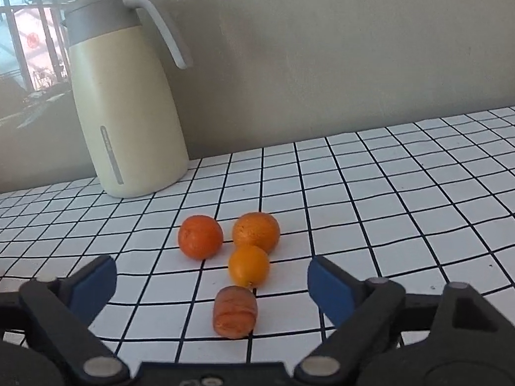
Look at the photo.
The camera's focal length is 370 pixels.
- Ignore everything else; how wide is the wrinkled brown-orange fruit?
Options: 0.01 m | 0.03 m
- 0.03 m
